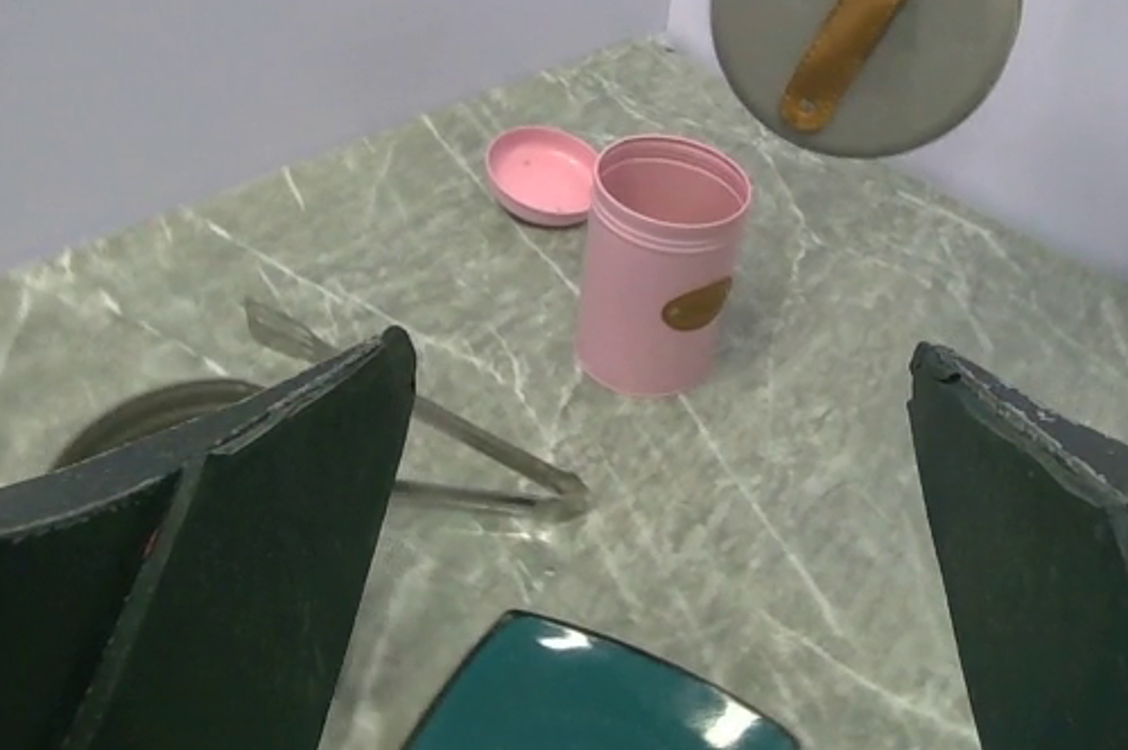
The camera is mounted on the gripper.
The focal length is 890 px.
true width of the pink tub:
0.099 m
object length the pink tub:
0.183 m
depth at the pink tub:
0.561 m
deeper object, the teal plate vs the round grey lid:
the teal plate
